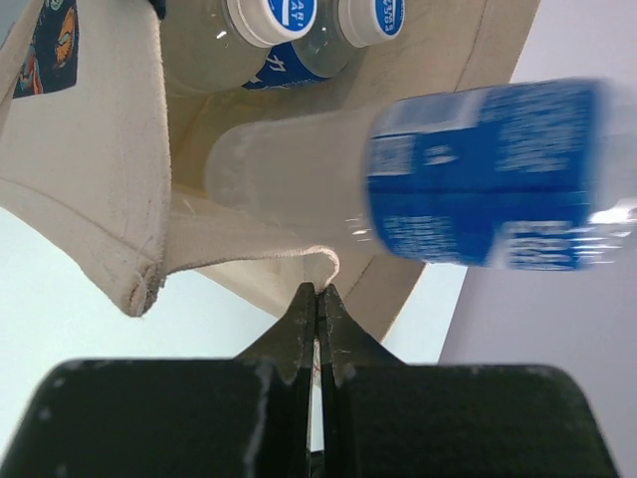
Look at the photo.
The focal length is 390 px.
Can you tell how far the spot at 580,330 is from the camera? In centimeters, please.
About 76.5 centimeters

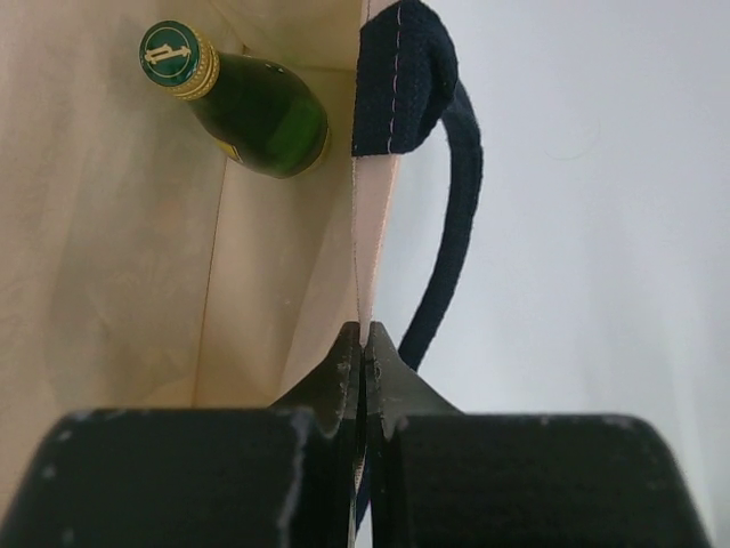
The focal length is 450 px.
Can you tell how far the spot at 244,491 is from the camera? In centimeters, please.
About 3.1 centimeters

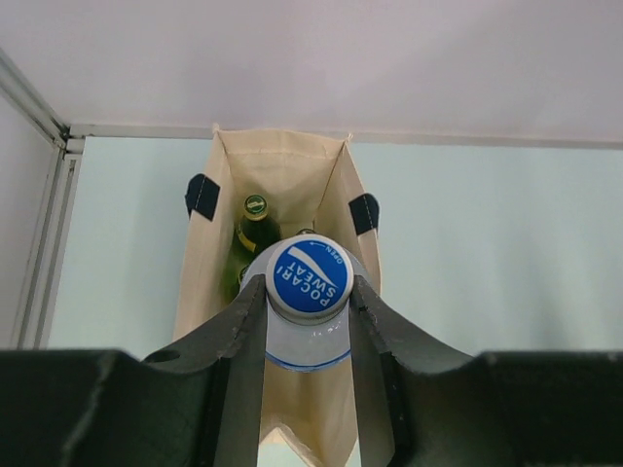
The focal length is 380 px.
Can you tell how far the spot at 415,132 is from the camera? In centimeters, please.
About 71.0 centimeters

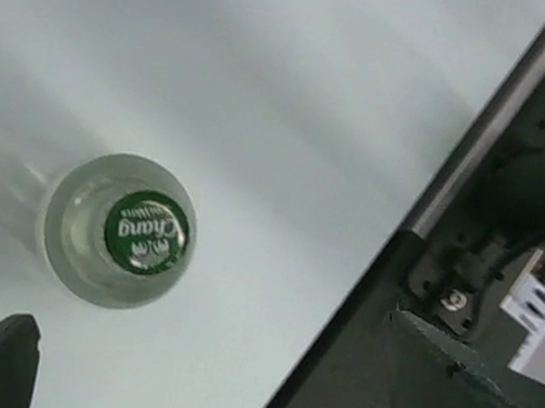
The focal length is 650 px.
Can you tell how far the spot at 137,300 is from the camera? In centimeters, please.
About 22.4 centimeters

